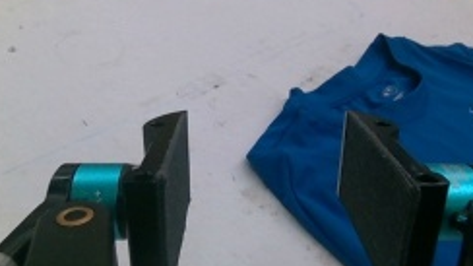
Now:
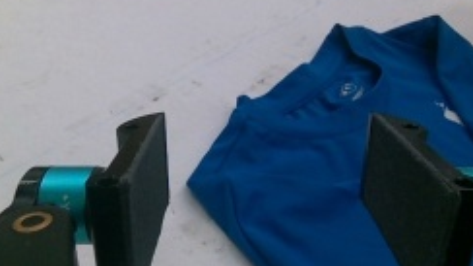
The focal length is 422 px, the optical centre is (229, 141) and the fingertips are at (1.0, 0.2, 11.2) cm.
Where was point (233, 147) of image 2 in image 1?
[286, 131]
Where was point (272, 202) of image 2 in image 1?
[322, 177]
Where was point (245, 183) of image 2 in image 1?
[300, 158]
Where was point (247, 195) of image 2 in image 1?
[301, 169]
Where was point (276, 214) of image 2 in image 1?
[325, 187]
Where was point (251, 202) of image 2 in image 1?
[304, 176]
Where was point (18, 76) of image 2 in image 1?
[96, 58]
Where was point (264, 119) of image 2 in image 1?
[314, 110]
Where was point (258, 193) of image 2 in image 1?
[311, 168]
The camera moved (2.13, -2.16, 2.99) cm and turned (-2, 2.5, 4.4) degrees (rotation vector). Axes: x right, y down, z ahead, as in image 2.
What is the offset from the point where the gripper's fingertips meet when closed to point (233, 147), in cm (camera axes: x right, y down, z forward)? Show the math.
Match in image 1: (286, 131)
Lens distortion: small
Corrected for the turn = (286, 131) rotated by (2, -2.5, -4.4) degrees = (266, 113)
Disparity in y = 113 - 147 = -34 px
Pixels from centre = 113 - 141 = -28 px
Depth = (focal length * move down - pixels from centre * move ahead) / disparity = (422 * (-2.16) - (-28) * 2.99) / (-34) = (-911.52 - (-83.72)) / (-34) = -827.8 / (-34) = 24.3 cm
Right of the camera = (x - centre x) * depth / focal length = (233 - 229) * 24.3 / 422 = 0.2 cm
Down from the camera = (y - centre y) * depth / focal length = (147 - 141) * 24.3 / 422 = 0.3 cm
From the fingertips = (right, down, depth) - fingertips = (0.2, 0.3, 24.3) - (1.0, 0.2, 11.2) = (-0.8, 0.1, 13.1) cm
Between the fingers? no
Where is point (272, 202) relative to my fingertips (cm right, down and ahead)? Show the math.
Match in image 1: (322, 177)
Lens distortion: small
Corrected for the turn = (322, 177) rotated by (2, -2.5, -4.4) degrees = (305, 156)
Disparity in y = 156 - 202 = -46 px
Pixels from centre = 156 - 141 = 15 px
Depth = (focal length * move down - pixels from centre * move ahead) / disparity = (422 * (-2.16) - 15 * 2.99) / (-46) = (-911.52 - 44.85) / (-46) = -956.37 / (-46) = 20.8 cm
Right of the camera = (x - centre x) * depth / focal length = (272 - 229) * 20.8 / 422 = 2.1 cm
Down from the camera = (y - centre y) * depth / focal length = (202 - 141) * 20.8 / 422 = 3.0 cm
From the fingertips = (right, down, depth) - fingertips = (2.1, 3.0, 20.8) - (1.0, 0.2, 11.2) = (1.1, 2.8, 9.6) cm
Between the fingers? no
